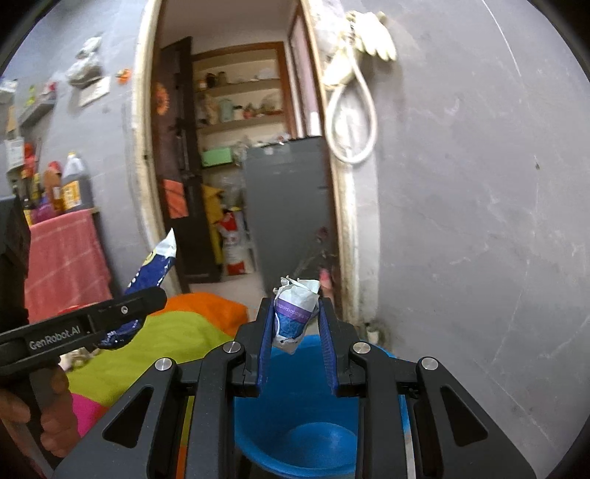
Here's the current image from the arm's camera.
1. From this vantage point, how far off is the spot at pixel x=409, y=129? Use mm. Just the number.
501
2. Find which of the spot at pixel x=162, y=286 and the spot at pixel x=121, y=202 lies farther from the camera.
spot at pixel x=162, y=286
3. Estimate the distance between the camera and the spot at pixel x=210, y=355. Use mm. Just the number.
74
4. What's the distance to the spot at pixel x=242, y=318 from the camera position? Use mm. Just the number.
406
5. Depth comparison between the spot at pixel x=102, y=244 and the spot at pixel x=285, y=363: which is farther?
spot at pixel x=102, y=244
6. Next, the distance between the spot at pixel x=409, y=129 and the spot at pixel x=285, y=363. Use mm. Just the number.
639
